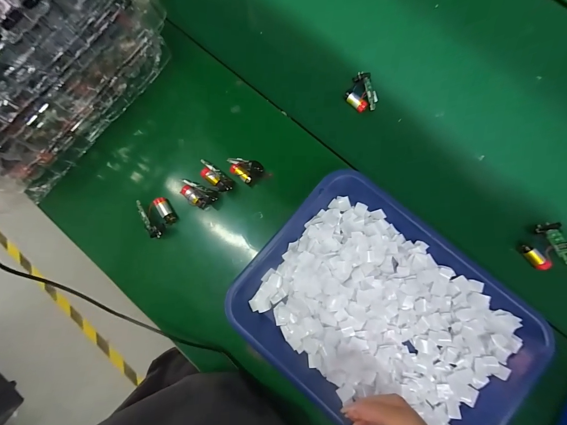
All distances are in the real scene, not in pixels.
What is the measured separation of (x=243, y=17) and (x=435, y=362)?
671mm

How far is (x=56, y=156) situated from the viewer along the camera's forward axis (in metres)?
0.37

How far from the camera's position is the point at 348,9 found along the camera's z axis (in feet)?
1.71

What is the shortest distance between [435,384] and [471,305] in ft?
0.36

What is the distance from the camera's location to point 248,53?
1.849ft

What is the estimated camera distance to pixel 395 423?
0.777 feet

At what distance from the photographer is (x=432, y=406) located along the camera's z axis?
1.106ft

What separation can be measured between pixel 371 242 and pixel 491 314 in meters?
0.18

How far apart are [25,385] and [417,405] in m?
1.56

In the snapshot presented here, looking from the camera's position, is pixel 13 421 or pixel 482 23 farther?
pixel 13 421

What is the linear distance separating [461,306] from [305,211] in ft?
0.76

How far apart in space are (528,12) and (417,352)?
1.865 ft

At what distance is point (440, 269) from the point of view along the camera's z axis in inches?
13.85

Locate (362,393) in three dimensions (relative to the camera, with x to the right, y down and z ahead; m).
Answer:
(0.096, 0.220, 0.329)

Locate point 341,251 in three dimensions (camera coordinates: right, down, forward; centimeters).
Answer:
(7.6, 5.1, 35.7)

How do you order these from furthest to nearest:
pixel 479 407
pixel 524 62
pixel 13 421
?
pixel 13 421 > pixel 524 62 > pixel 479 407

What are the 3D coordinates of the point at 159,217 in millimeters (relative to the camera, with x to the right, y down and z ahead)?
(-173, 7, 380)

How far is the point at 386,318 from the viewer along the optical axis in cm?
34.2

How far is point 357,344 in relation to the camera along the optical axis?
33.5cm

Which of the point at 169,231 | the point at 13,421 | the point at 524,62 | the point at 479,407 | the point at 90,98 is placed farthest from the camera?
the point at 13,421

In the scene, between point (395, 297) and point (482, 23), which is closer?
point (395, 297)

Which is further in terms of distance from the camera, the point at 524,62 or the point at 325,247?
the point at 524,62

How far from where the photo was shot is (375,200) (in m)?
0.36
